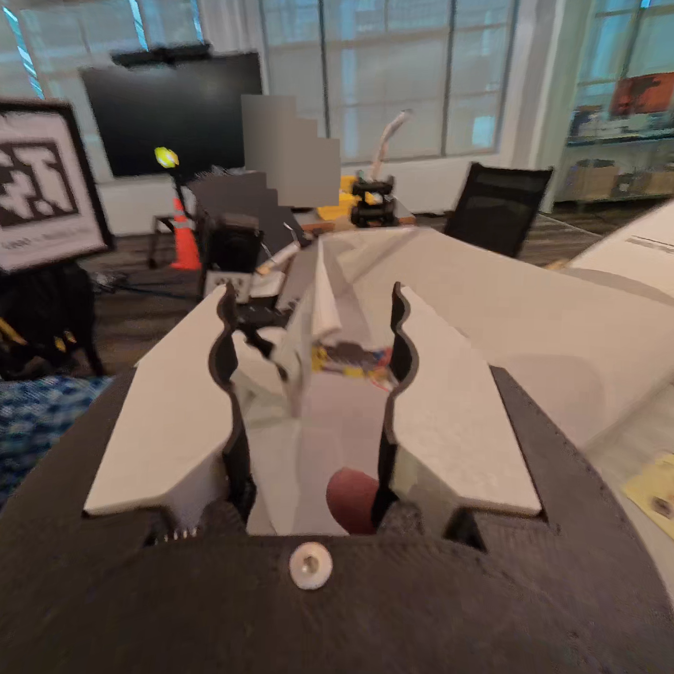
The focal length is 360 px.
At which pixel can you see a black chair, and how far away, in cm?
[492, 207], 121.0 cm

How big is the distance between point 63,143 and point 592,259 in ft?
2.961

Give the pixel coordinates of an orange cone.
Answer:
(184, 235)

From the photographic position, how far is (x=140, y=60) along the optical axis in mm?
2886

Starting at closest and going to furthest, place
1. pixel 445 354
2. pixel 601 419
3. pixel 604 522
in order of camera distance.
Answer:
pixel 604 522 < pixel 445 354 < pixel 601 419

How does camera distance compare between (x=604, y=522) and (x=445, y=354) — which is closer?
(x=604, y=522)

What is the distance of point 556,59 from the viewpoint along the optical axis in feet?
13.419

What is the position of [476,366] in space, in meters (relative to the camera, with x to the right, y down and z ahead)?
(0.035, 0.007, 0.094)

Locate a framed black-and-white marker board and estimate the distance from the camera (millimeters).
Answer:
[14,179], 614 millimeters

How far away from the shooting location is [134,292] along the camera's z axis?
10.307 feet

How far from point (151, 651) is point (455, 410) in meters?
0.065

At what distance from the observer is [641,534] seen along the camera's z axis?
161 mm

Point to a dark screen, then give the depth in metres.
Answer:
(170, 110), 3.164 metres

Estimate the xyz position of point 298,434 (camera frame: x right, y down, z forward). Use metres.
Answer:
(-0.027, 0.064, 0.239)

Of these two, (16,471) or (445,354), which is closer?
(445,354)

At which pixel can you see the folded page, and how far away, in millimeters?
[465,308], 243 millimeters

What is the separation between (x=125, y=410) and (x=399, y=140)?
5.378 meters

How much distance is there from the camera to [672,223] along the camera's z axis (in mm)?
239

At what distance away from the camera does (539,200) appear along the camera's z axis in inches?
39.89

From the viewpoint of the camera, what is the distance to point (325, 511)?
0.223m

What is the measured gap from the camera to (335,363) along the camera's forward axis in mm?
235

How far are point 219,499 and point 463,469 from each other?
0.156ft
